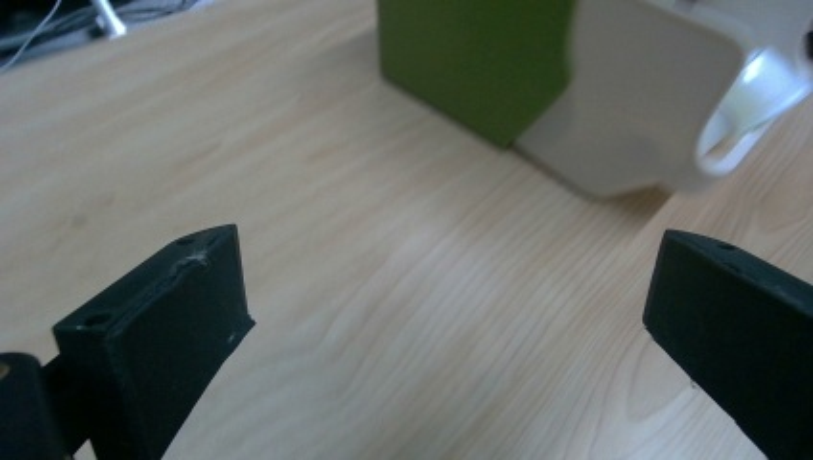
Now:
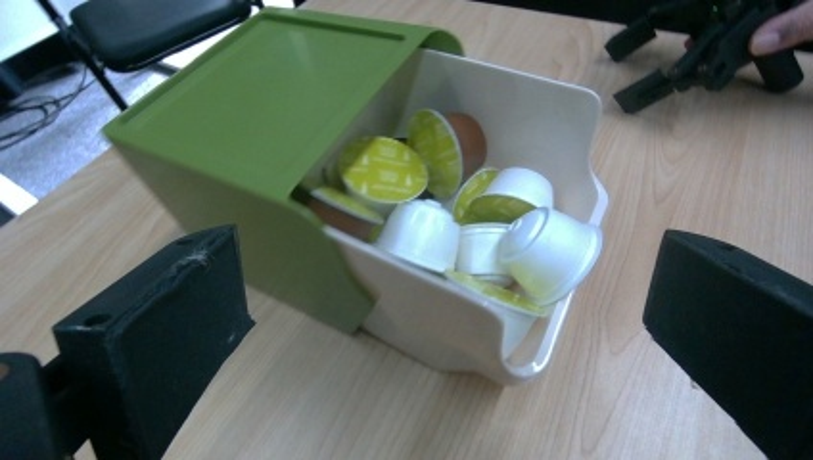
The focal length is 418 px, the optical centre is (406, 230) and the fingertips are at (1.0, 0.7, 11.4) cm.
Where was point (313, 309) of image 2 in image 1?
[471, 117]
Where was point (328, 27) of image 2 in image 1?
out of view
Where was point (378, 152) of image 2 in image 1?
out of view
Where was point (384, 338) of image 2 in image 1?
[538, 154]
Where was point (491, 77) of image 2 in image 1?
out of view
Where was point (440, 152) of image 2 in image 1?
out of view
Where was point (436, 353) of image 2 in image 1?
[598, 165]
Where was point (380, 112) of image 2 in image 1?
out of view
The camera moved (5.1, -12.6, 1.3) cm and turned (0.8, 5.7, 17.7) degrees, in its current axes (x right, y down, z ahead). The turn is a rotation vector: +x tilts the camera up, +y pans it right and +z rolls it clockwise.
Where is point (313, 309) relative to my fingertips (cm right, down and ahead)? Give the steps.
Same point in image 1: (471, 117)
Lens distortion: small
Corrected for the turn = (471, 117) rotated by (-0.8, -5.7, -17.7) degrees = (393, 116)
Shift in y = 116 − 309 = -193 px
Pixels from centre = 116 − 230 = -114 px
Depth = (focal length × move down − pixels from centre × move ahead) ÷ shift = (418 × (-12.6) − (-114) × 1.3) ÷ (-193) = (-5266.8 − (-148.2)) ÷ (-193) = -5118.6 ÷ (-193) = 26.5 cm
Right of the camera = (x − centre x) × depth ÷ focal length = (313 − 406) × 26.5 ÷ 418 = -5.9 cm
Down from the camera = (y − centre y) × depth ÷ focal length = (309 − 230) × 26.5 ÷ 418 = 5.0 cm
Offset = (right, down, depth) − fingertips = (-5.9, 5.0, 26.5) − (1.0, 0.7, 11.4) = (-6.9, 4.3, 15.1) cm
Would the fingertips close on that exact spot? no
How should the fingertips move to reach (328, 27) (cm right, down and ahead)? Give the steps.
Same point in image 1: out of view, so can't triangulate
Estimated depth ≈ 24.9 cm
Right of the camera = (x − centre x) × depth ÷ focal length = (328 − 406) × 24.9 ÷ 418 = -4.6 cm
Down from the camera = (y − centre y) × depth ÷ focal length = (27 − 230) × 24.9 ÷ 418 = -12.1 cm
Offset = (right, down, depth) − fingertips = (-4.6, -12.1, 24.9) − (1.0, 0.7, 11.4) = (-5.6, -12.8, 13.5) cm
Would the fingertips close on that exact spot? no
